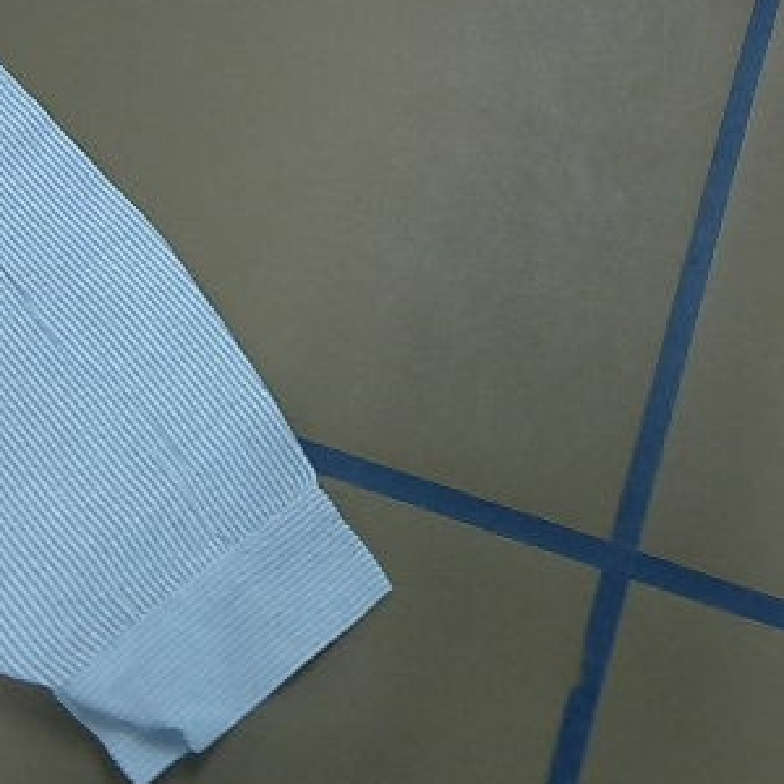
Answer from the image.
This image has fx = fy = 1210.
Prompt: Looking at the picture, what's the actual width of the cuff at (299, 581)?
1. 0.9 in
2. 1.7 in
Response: 2. 1.7 in

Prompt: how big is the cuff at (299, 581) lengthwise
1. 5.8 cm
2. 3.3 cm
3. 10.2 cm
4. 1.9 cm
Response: 3. 10.2 cm

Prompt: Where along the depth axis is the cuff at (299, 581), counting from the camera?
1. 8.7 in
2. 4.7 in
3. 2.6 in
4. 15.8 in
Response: 4. 15.8 in

